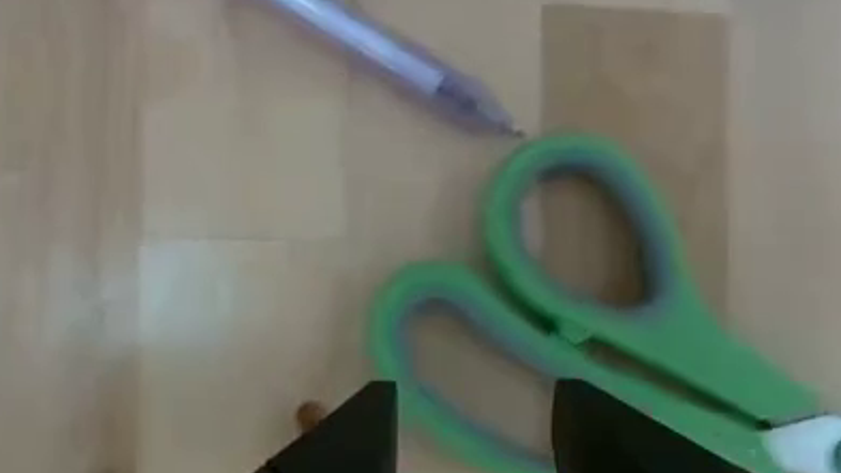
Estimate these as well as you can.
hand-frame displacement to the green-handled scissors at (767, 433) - 72 millimeters right, 32 millimeters down and 46 millimeters forward
